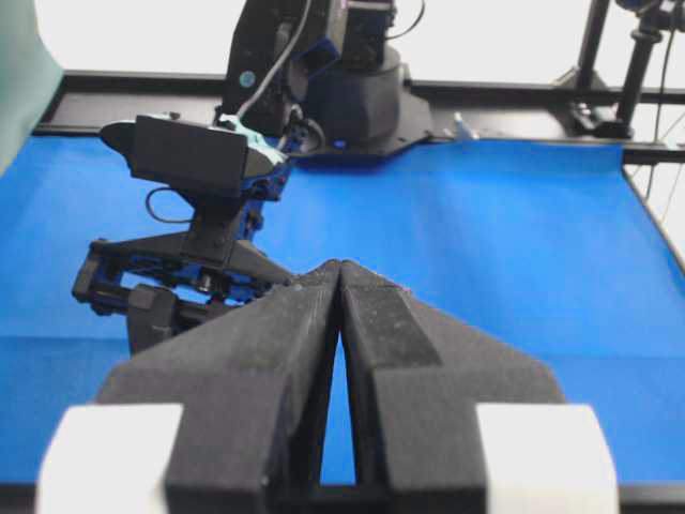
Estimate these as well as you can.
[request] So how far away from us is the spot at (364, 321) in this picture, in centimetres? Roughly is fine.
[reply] 8 centimetres.
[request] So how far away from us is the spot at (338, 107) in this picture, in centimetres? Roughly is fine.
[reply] 71 centimetres.
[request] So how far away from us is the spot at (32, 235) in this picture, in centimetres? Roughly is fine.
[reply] 61 centimetres.
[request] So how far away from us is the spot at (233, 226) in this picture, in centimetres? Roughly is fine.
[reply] 37 centimetres.
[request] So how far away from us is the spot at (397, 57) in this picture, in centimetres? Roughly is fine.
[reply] 72 centimetres.
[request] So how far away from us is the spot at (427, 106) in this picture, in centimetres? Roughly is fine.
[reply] 80 centimetres.
